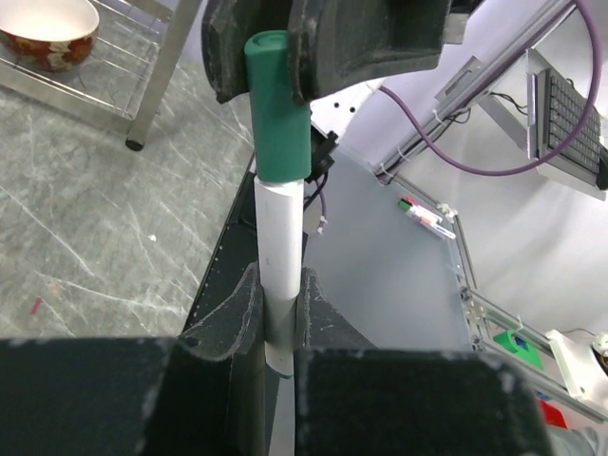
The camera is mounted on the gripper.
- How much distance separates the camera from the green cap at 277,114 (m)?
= 0.071
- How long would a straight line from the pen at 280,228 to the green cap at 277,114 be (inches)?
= 1.4
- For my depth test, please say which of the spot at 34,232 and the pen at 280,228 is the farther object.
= spot at 34,232
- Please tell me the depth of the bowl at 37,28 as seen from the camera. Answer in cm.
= 41.9
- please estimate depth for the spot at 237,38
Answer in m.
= 0.065
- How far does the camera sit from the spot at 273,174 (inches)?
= 3.4
